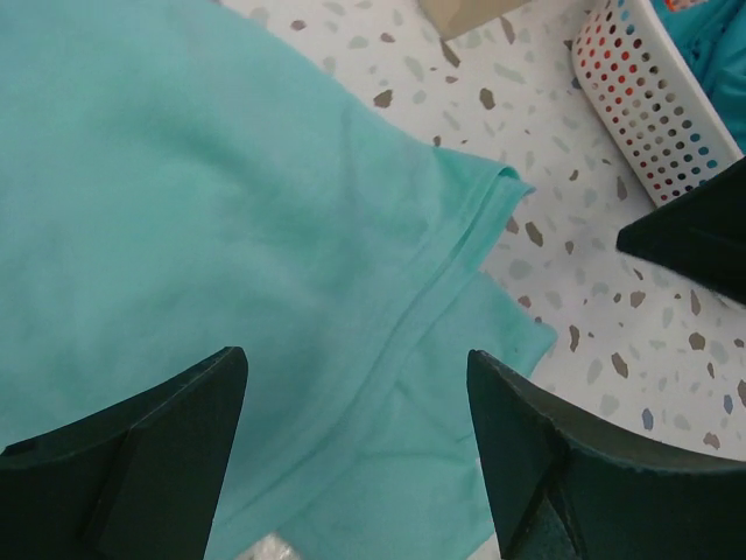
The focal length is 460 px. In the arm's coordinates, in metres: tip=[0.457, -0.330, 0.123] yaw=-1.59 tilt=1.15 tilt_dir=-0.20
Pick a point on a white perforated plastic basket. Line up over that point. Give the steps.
White perforated plastic basket: pixel (641, 86)
Spot straight below the gripper: (295, 377)
Offset right in the picture ≈ 0.247 m
Offset up in the picture ≈ 0.221 m
Picture right, in the arm's axes = (cos(yaw), sin(yaw)) = (cos(-1.59), sin(-1.59)) = (-0.019, -1.000)
Picture up, in the arm's axes = (-sin(yaw), cos(yaw)) = (1.000, -0.019)
Move = offset right · picture right + offset up · picture up = 0.247 · (-0.019, -1.000) + 0.221 · (1.000, -0.019) = (0.216, -0.251) m
Target = tip + move = (0.457, -0.330) + (0.216, -0.251) = (0.673, -0.581) m
Distance to move = √(0.216² + (-0.251)²) = 0.331 m
Lined up before moving (within 0.02 m)? 0.331 ≥ 0.02, so no
